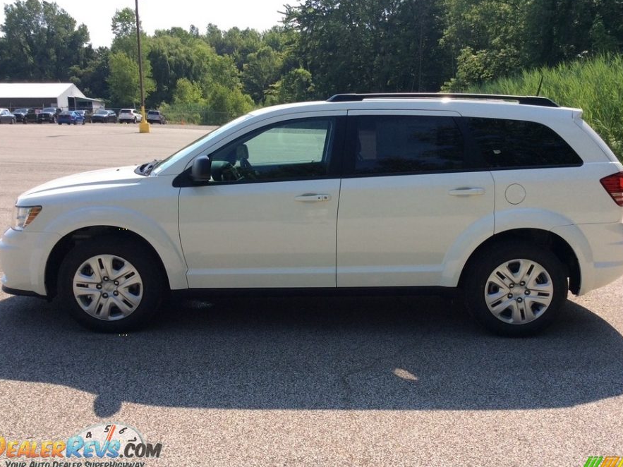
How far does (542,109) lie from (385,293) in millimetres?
1992

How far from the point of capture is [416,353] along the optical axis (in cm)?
492

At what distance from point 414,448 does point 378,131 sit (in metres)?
2.65

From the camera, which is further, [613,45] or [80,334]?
[613,45]

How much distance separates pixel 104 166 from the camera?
1820 cm

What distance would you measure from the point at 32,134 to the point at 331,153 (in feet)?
131

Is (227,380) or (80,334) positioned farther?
(80,334)

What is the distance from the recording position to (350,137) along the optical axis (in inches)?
207

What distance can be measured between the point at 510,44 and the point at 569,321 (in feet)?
137

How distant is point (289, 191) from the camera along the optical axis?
513cm

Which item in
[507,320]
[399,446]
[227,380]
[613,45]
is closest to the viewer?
[399,446]

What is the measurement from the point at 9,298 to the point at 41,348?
158 cm

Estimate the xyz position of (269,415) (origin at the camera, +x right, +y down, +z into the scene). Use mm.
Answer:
(-256, 1104, 3907)

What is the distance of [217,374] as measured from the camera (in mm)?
4514

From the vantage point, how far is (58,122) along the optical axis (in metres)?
66.1

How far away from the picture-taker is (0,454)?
343 cm

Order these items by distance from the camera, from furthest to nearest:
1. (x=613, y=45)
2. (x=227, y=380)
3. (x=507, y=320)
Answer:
1. (x=613, y=45)
2. (x=507, y=320)
3. (x=227, y=380)

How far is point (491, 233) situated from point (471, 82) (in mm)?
42746

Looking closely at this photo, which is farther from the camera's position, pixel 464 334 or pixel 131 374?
pixel 464 334

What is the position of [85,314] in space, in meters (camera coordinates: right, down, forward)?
(-1.83, 0.65, 5.22)

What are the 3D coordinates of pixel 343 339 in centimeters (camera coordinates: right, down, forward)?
(26, 86, 523)

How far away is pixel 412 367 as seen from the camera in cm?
465

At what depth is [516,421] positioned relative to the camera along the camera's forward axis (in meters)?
3.83
